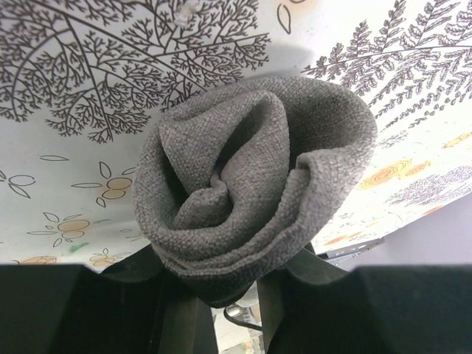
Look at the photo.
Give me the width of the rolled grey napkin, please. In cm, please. 7 centimetres
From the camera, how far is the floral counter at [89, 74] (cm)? 7 centimetres
